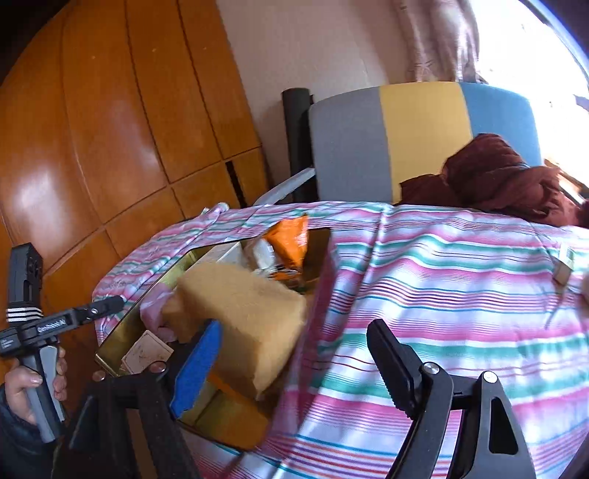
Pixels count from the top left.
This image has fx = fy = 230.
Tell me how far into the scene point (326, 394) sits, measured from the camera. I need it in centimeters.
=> 15.8 centimeters
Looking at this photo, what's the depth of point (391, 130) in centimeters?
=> 77.1 centimeters
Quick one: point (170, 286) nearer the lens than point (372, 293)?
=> no
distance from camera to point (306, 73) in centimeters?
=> 98.7 centimeters
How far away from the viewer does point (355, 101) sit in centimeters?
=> 80.8 centimeters
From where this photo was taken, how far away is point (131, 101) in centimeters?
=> 62.7 centimeters
